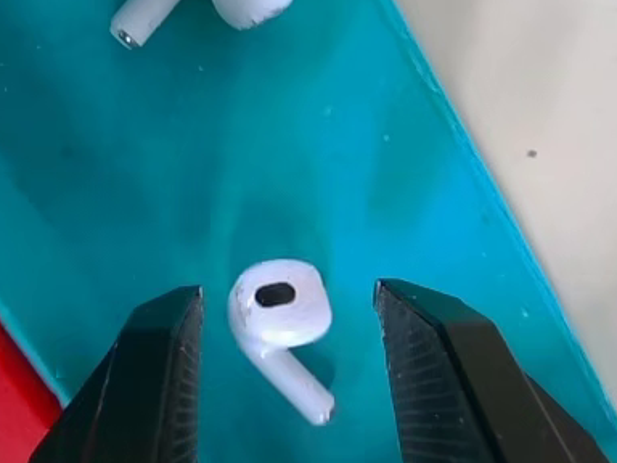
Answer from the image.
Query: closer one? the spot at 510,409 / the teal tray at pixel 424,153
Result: the spot at 510,409
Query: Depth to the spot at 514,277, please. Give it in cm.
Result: ~14.6 cm
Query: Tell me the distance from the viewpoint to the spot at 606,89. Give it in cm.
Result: ~14.7 cm
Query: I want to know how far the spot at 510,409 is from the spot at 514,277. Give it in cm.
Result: ~8.4 cm
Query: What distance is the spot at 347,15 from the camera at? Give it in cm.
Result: ~12.9 cm
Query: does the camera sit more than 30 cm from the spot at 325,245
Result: no
